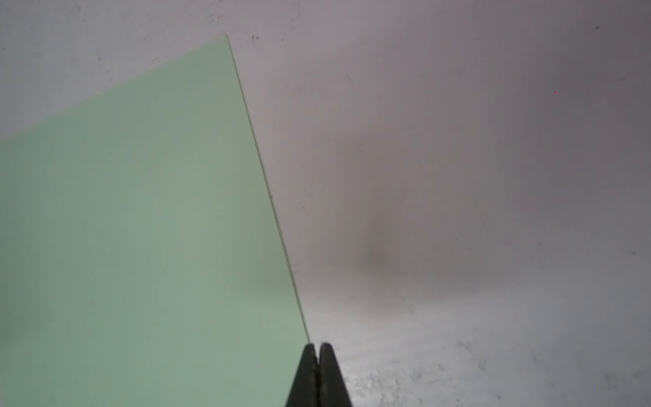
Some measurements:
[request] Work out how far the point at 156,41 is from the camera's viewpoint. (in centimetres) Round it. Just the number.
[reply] 14
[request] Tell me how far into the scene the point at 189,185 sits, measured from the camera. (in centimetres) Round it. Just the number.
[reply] 14
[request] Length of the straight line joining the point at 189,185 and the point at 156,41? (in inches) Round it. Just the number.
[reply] 3
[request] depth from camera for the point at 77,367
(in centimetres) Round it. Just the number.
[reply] 15
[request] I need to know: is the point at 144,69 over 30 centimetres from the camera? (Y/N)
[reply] N
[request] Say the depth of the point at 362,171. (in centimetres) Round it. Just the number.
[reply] 13
